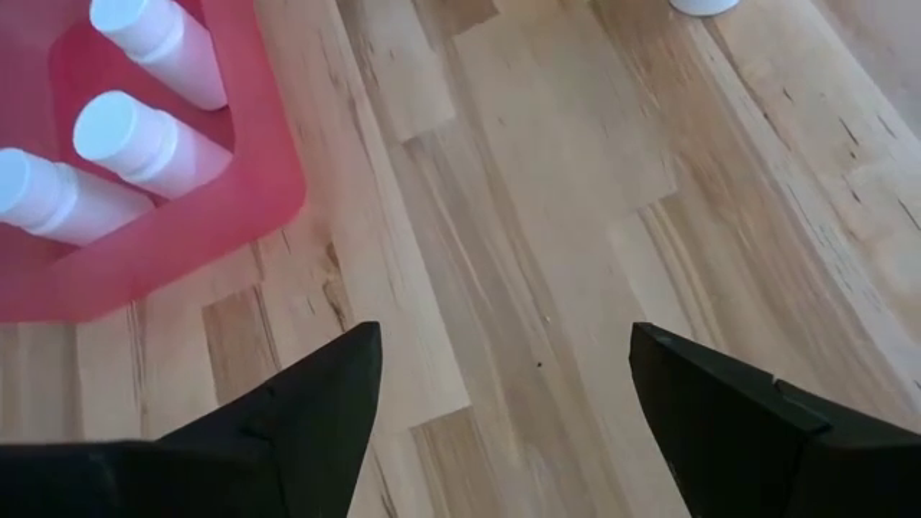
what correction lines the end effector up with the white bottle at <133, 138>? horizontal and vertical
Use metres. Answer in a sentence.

The gripper is lined up with the white bottle at <133, 138> once it moves 0.168 meters left and 0.033 meters up.

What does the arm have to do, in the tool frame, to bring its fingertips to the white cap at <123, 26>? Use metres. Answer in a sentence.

The hand-frame displacement from the fingertips to the white cap at <123, 26> is 0.184 meters left, 0.084 meters up and 0.161 meters forward.

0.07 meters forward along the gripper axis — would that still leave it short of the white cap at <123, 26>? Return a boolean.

true

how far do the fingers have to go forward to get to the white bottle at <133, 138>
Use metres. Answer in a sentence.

The white bottle at <133, 138> lies ahead of the gripper tips, along the gripper axis, by 0.126 meters.

